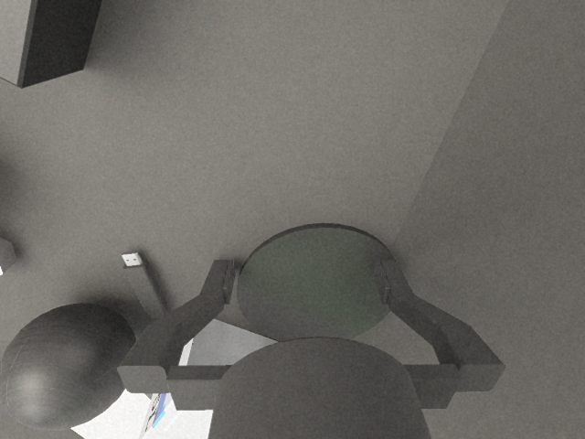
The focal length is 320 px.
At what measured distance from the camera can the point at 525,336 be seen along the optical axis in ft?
0.694

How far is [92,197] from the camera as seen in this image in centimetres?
14.2

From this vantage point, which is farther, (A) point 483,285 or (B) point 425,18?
(A) point 483,285

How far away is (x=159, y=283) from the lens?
0.171 metres

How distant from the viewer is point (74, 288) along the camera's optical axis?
0.559ft

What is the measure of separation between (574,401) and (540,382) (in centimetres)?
5.3

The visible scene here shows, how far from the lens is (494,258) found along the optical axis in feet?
0.567

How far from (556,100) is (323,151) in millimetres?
95

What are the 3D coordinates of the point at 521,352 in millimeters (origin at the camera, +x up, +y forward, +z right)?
(-92, 222, 158)

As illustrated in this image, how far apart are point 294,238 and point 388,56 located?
85 mm

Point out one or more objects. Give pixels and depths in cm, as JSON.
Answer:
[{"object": "coaster", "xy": [313, 283], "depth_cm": 17.1}, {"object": "plug", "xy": [144, 284], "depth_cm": 16.3}, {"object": "ball", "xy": [65, 367], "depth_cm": 13.5}]

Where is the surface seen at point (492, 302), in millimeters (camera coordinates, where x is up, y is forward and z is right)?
(-50, 192, 120)

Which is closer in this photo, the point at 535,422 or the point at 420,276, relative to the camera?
the point at 420,276

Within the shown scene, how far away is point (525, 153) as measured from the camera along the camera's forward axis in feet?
0.459

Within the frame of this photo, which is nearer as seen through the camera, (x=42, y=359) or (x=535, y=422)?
(x=42, y=359)

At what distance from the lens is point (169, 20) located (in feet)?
0.352

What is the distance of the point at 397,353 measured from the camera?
0.708 feet
